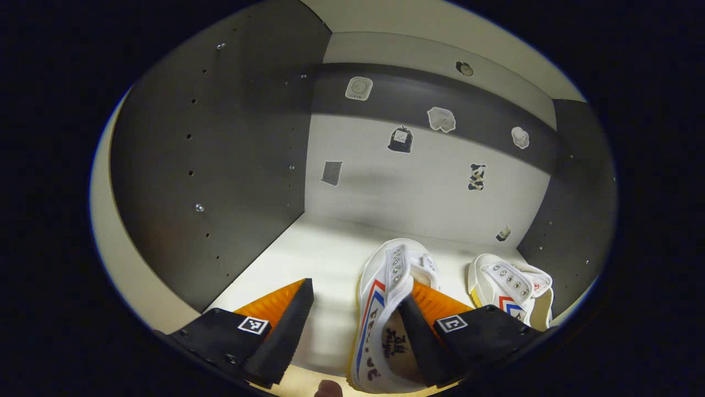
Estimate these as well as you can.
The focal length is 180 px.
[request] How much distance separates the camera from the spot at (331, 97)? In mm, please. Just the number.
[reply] 226
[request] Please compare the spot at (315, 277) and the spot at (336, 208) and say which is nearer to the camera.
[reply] spot at (315, 277)
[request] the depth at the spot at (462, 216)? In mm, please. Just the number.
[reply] 276
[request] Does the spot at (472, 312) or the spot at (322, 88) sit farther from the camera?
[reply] spot at (322, 88)
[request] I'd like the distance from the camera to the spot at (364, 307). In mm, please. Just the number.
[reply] 122
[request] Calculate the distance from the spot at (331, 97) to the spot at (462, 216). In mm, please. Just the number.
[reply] 318
